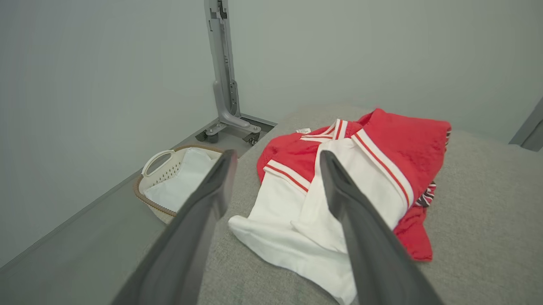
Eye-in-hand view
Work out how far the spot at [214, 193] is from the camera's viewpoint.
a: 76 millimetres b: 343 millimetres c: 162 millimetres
a: 76 millimetres
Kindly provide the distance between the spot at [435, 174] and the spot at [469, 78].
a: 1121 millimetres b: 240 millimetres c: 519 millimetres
c: 519 millimetres
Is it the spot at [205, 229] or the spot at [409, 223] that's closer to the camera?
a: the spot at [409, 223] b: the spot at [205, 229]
b: the spot at [205, 229]
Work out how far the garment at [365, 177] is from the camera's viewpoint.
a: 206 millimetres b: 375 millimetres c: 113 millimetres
a: 206 millimetres
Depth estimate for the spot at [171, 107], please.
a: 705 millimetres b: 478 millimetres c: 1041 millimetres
a: 705 millimetres
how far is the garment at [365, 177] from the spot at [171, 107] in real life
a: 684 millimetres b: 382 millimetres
a: 684 millimetres
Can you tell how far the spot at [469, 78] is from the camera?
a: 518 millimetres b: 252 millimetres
a: 518 millimetres
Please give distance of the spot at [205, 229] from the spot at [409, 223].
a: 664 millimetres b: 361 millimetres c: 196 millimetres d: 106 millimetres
c: 196 millimetres
